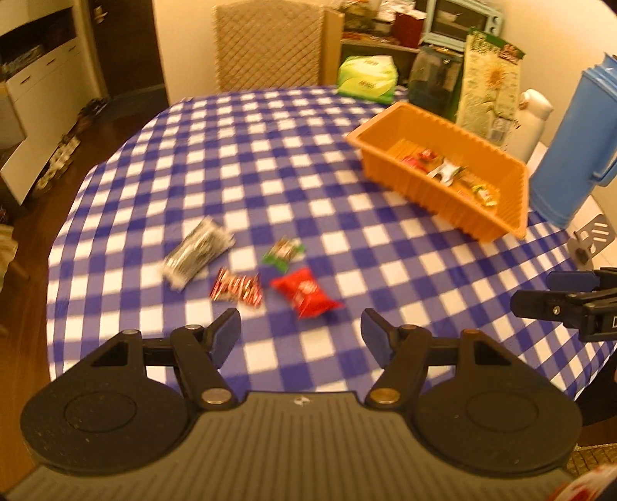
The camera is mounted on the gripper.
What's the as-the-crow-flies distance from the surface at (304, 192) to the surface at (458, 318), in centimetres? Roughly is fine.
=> 25
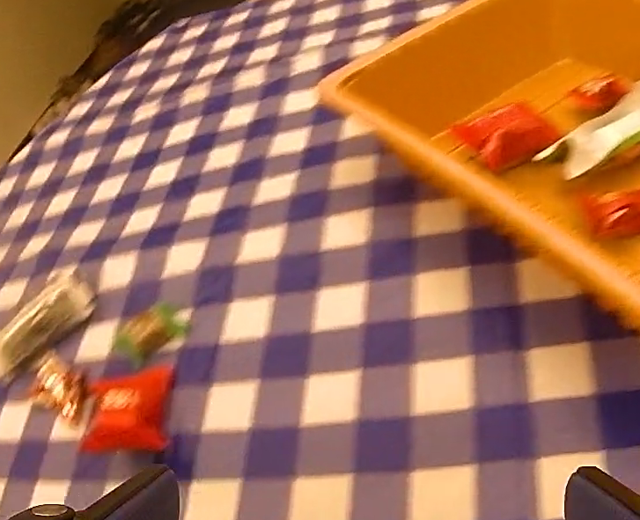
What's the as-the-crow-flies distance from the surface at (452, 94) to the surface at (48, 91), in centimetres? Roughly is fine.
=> 257
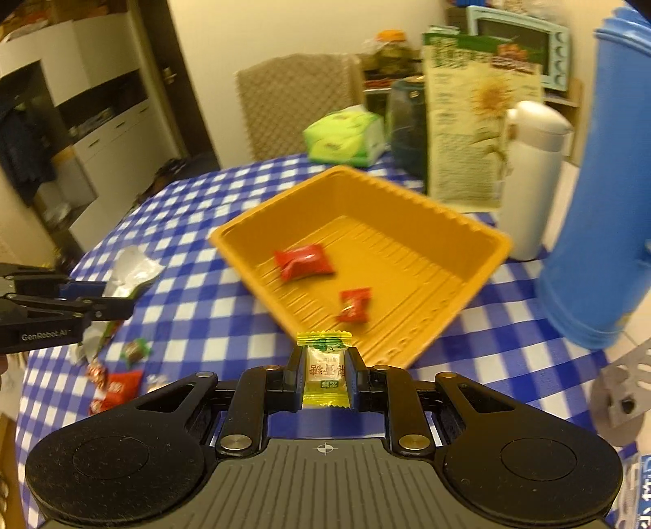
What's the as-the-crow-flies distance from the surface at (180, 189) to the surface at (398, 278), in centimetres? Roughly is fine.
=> 55
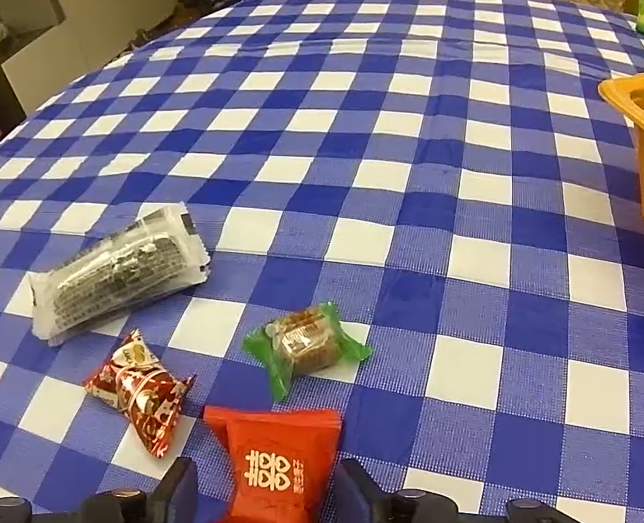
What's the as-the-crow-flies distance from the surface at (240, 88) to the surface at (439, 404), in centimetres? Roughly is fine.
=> 28
